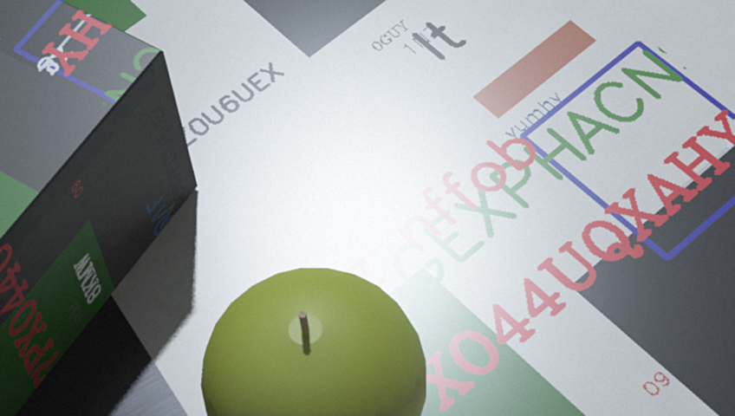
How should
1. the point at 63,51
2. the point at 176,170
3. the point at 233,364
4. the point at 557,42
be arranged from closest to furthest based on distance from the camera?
the point at 233,364
the point at 63,51
the point at 176,170
the point at 557,42

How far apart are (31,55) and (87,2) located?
0.418 feet

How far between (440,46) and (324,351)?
0.188 m

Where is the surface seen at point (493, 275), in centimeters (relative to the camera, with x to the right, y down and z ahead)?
(4.6, 2.4, 65.0)

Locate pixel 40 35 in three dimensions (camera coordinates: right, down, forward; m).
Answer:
(-0.112, -0.059, 0.610)

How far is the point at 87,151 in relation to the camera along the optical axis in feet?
1.934

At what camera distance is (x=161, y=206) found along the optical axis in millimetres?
657

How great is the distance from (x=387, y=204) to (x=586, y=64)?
100mm

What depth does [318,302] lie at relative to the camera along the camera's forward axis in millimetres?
569

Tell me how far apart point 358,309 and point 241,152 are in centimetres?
13.5

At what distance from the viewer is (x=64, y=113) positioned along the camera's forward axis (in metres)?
0.592

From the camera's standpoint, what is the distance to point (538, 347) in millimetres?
633

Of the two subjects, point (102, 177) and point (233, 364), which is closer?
point (233, 364)

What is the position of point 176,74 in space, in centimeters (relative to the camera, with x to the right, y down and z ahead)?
(-7.6, -5.3, 70.7)

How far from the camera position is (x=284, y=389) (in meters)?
0.557

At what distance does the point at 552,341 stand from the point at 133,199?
157 mm

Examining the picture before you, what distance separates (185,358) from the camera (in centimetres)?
63.9

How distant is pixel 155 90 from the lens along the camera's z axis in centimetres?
61.2

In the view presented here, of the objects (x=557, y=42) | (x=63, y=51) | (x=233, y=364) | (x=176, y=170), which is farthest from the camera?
(x=557, y=42)

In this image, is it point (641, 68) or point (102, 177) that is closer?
point (102, 177)

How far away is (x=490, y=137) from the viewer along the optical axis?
2.237 ft

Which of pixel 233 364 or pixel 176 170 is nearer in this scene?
pixel 233 364

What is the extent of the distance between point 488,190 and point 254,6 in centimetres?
13.0
